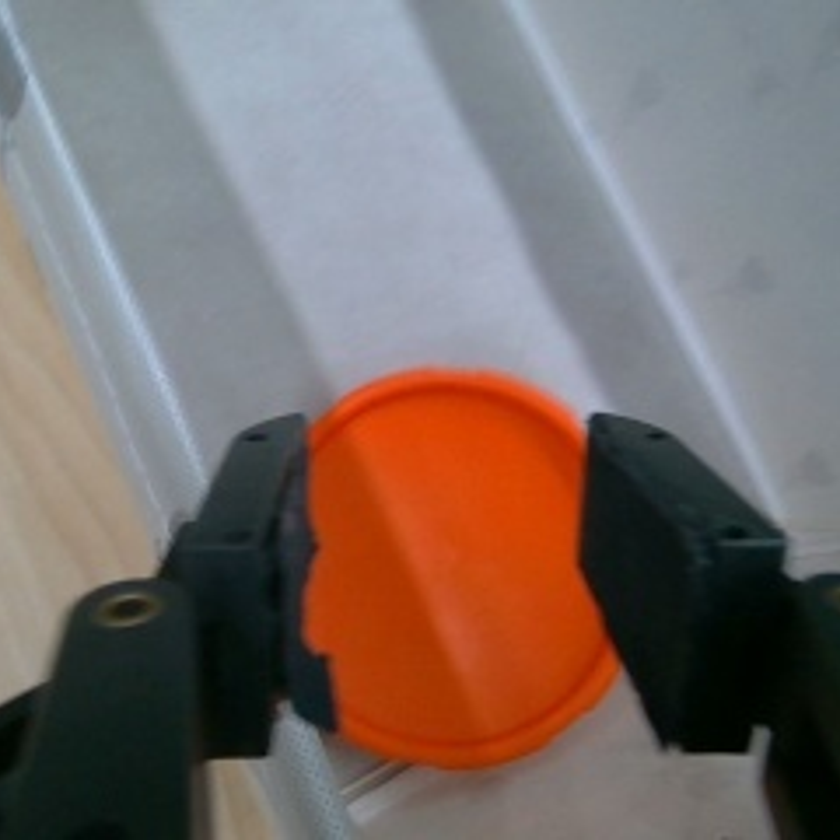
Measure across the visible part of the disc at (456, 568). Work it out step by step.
True span ≈ 14.9 cm
Edge pixels: (456, 372), (456, 768)
Span in pixels = 768 - 372 = 396 px
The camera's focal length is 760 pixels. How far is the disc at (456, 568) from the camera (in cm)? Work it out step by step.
Distance = focal length · true span / span in pixels = 760 · 14.9 / 396 = 28.6 cm
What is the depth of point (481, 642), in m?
0.284
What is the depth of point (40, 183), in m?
0.140
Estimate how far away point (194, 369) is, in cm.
32.5
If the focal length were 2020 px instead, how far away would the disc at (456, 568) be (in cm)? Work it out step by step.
Distance = focal length · true span / span in pixels = 2020 · 14.9 / 396 = 76.0 cm
